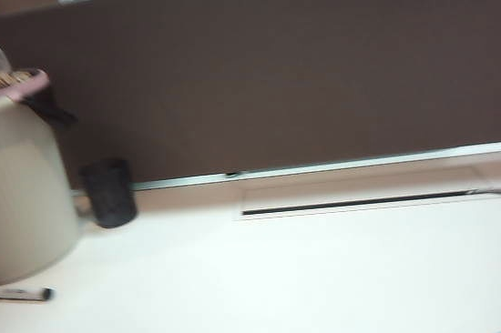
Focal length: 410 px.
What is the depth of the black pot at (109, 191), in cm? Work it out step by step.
Physical span ≈ 11.7 cm
Opposite edges: (100, 161), (122, 226)
Span in the image = √((122 - 100)² + (226 - 161)²) = 69 px
Depth = focal length × physical span / span in the image = 410 × 11.7 / 69 = 69.5 cm
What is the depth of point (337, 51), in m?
0.636
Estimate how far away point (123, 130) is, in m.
0.743
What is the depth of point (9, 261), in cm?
57.9
